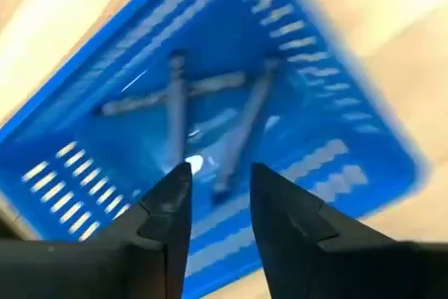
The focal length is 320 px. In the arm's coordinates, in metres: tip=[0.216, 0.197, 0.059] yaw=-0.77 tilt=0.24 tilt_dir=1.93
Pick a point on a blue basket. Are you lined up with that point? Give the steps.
Blue basket: pixel (72, 161)
Spot straight below the gripper: (240, 130)
Offset right in the picture ≈ -0.094 m
Offset up in the picture ≈ -0.020 m
Picture right, in the arm's axes = (cos(yaw), sin(yaw)) = (cos(-0.77), sin(-0.77)) = (0.718, -0.696)
Picture up, in the arm's axes = (-sin(yaw), cos(yaw)) = (0.696, 0.718)
Move = offset right × picture right + offset up × picture up = -0.094 × (0.718, -0.696) + (-0.020) × (0.696, 0.718) = (-0.081, 0.051) m
Target = tip + move = (0.216, 0.197) + (-0.081, 0.051) = (0.135, 0.248) m
Distance to move = √((-0.081)² + 0.051²) = 0.096 m
Lined up (within 0.02 m)? 0.096 ≥ 0.02, so no
